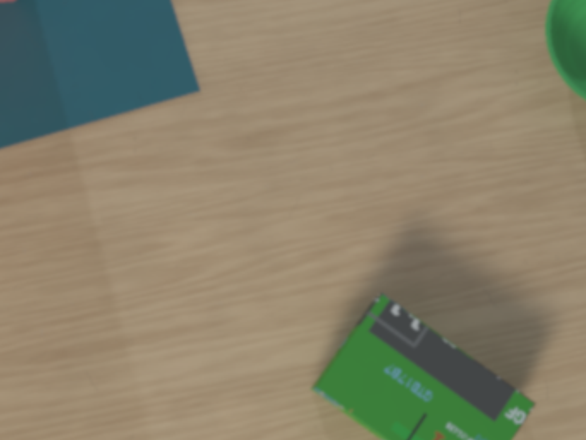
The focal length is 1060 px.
> How far off is the surface at [585, 69] from the box seen at [424, 396]?
203 millimeters
> Give me the range from the camera to the box seen at [424, 396].
504 millimeters
> Depth reading at the surface at [530, 379]?
541 millimeters
> How far into the scene is the surface at [568, 28], counting from the camera?
568 millimeters
> The surface at [377, 327] — depth?
508 millimeters
> What is the depth value of the surface at [386, 355]?
506 millimeters
> If I'm looking through this camera, how far away is the surface at [401, 394]?
503 millimeters
